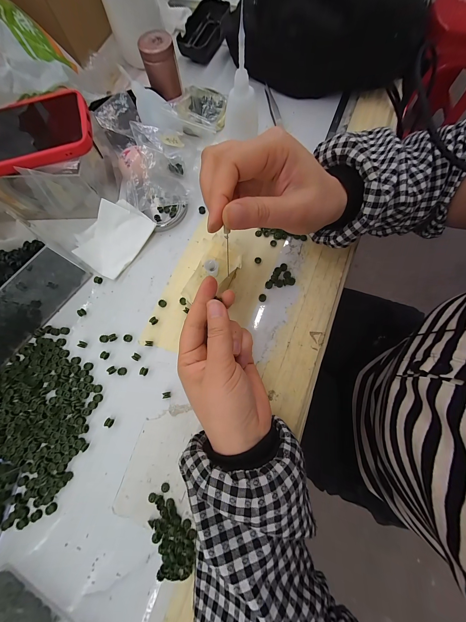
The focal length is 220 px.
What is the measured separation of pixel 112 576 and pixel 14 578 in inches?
3.46

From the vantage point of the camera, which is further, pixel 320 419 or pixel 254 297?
pixel 320 419

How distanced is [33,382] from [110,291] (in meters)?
0.127

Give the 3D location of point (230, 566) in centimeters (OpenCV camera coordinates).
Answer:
(-0.2, 16.4, 14.4)

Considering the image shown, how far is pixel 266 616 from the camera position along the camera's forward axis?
0.444 ft

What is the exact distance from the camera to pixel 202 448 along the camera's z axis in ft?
0.580

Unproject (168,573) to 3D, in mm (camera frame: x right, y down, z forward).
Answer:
(-58, 237, 202)

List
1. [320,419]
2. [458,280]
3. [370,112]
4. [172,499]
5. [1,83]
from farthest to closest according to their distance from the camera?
[458,280]
[320,419]
[370,112]
[1,83]
[172,499]

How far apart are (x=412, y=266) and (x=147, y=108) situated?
1.161 metres

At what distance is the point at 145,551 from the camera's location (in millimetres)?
211

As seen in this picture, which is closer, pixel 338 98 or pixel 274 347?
pixel 274 347

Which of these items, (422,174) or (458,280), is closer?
(422,174)

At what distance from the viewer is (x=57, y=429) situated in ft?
0.766

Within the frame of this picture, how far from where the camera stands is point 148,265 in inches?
11.07

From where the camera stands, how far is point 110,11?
12.15 inches

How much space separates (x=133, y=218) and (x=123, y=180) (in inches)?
2.86

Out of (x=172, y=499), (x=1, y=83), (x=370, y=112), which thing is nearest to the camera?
(x=172, y=499)

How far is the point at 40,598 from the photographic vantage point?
20.3cm

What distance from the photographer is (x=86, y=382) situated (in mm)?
247

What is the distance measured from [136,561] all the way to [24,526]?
114 millimetres

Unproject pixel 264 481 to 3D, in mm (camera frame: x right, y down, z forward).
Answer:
(20, 111, 145)

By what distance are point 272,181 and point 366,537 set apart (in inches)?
41.99

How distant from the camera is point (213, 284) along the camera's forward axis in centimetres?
18.9
